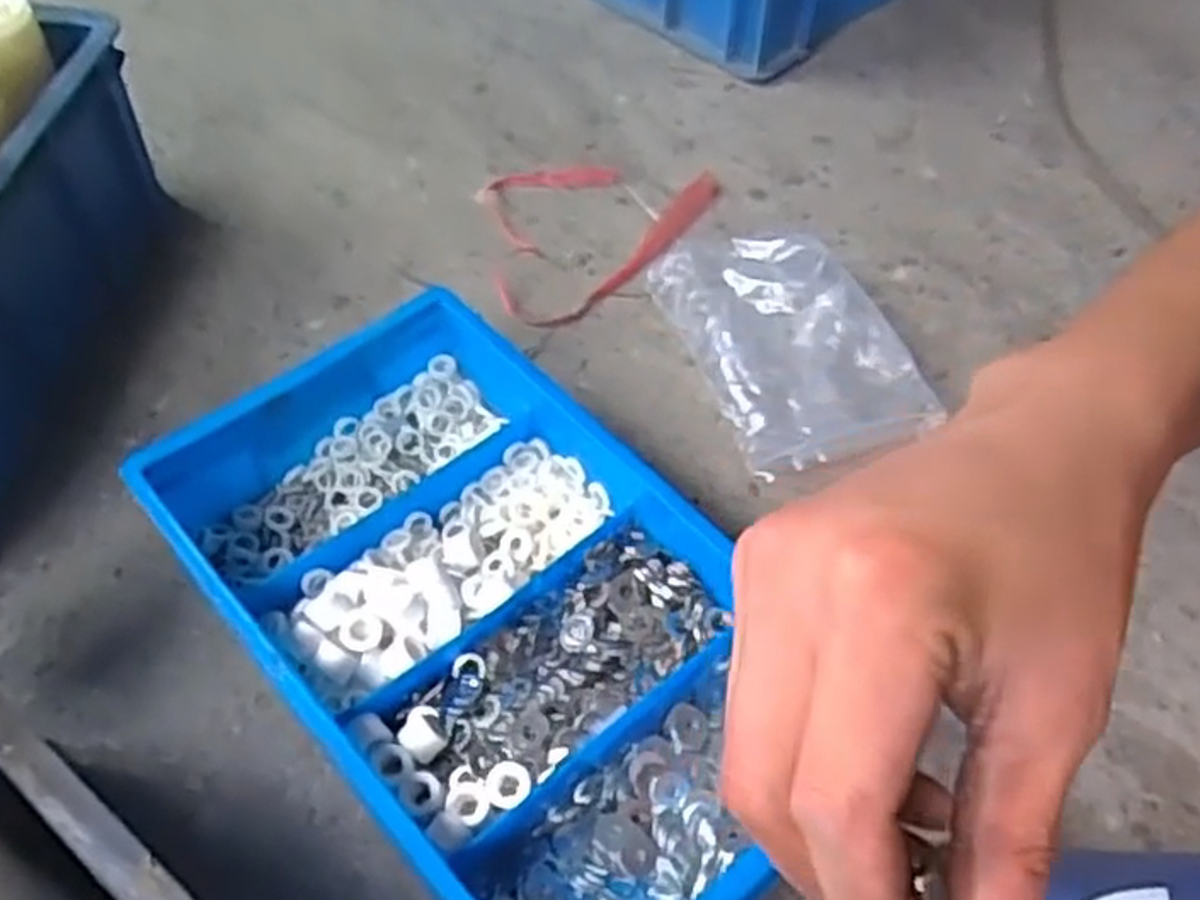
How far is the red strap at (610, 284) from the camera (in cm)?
76.1
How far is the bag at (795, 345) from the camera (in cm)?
67.7
